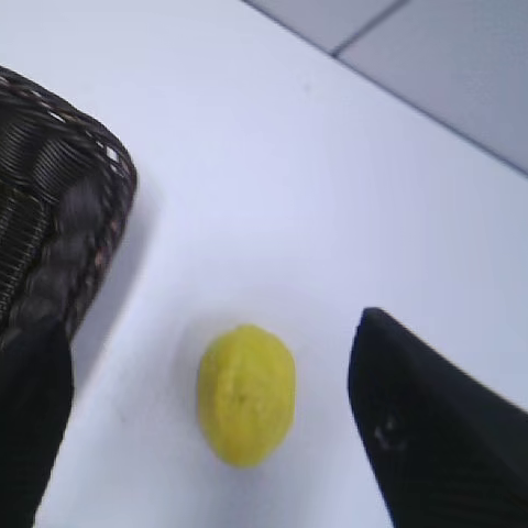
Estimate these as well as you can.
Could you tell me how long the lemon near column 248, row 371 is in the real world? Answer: I'd guess 8.1 cm.
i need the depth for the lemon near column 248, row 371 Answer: Depth: 30.5 cm.
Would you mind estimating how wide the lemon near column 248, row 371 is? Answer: It's about 5.7 cm across.
